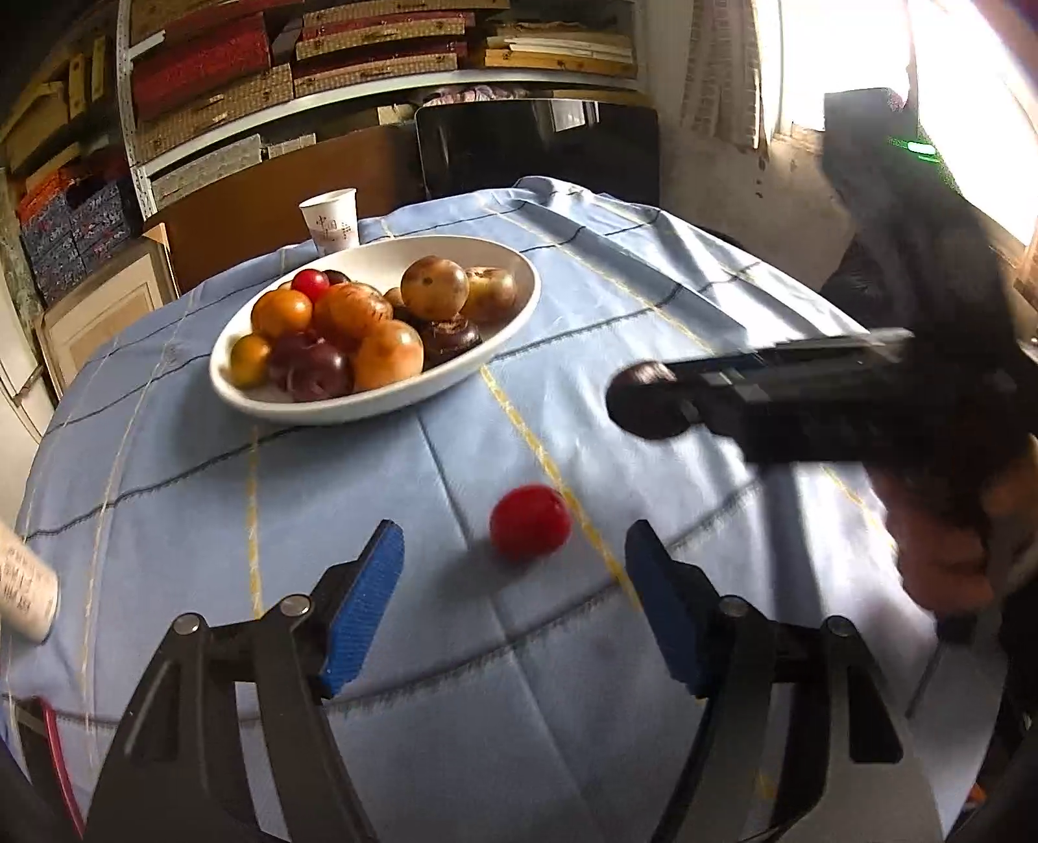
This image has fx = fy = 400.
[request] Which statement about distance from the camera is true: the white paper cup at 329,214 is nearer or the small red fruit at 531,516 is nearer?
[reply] the small red fruit is nearer
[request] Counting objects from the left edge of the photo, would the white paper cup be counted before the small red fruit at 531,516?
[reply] yes
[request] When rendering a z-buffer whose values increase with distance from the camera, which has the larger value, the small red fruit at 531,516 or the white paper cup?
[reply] the white paper cup
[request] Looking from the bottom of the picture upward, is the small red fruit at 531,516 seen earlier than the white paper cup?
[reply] yes
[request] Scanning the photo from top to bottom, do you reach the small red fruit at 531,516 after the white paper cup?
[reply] yes
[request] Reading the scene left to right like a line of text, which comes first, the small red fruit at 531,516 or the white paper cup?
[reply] the white paper cup
